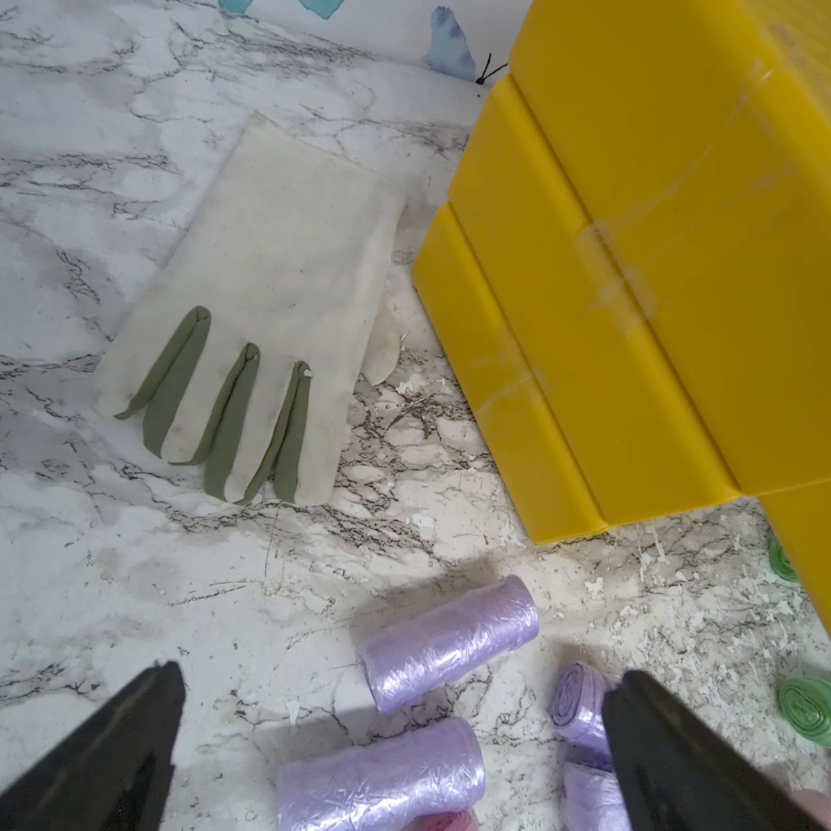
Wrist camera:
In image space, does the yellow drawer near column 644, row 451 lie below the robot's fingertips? no
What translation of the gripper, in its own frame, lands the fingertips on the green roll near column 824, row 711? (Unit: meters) right 0.275 / down 0.197 / forward 0.123
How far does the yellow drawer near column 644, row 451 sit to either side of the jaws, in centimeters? right 11.0
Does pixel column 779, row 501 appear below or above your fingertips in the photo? above
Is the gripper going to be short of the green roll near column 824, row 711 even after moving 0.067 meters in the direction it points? yes
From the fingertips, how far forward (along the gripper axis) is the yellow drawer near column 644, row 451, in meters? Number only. 0.113
